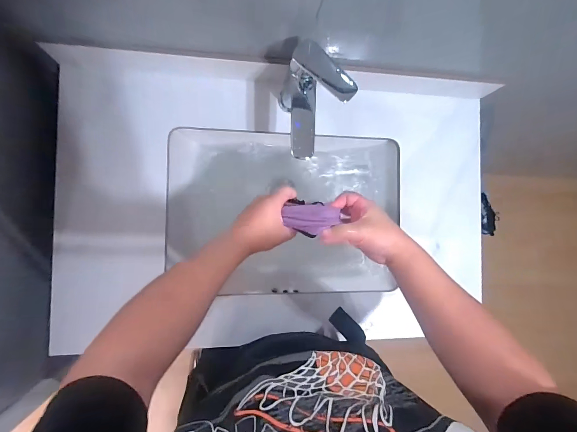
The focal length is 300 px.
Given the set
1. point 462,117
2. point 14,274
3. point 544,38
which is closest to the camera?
point 14,274

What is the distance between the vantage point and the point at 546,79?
1476mm

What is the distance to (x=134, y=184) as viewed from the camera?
1.736ft

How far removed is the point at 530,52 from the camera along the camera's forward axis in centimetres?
141.5

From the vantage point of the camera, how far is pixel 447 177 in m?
0.61

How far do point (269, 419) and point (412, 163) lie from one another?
20.33 inches

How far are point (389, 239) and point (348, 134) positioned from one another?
288 mm

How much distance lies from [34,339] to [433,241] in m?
0.78

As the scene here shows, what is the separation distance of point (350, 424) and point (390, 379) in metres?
0.10

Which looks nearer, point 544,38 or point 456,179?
point 456,179

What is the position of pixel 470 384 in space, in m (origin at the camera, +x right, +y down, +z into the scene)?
(0.214, 0.197, 0.354)

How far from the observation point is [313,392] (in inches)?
12.08

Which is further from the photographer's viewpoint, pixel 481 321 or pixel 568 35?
pixel 568 35

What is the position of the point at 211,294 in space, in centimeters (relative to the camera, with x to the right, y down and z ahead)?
(-10.0, 10.2, 39.1)

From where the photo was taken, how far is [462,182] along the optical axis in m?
0.61

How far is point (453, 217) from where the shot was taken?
615 millimetres

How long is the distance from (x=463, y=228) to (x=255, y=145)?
1.527ft

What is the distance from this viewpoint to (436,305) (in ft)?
1.26

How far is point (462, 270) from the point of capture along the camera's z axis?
2.007 feet

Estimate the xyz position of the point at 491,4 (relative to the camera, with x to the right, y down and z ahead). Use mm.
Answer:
(940, -983, 1396)

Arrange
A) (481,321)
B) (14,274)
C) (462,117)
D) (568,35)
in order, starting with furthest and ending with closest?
1. (568,35)
2. (462,117)
3. (14,274)
4. (481,321)

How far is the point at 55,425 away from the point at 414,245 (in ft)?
1.36

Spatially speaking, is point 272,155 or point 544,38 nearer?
point 272,155
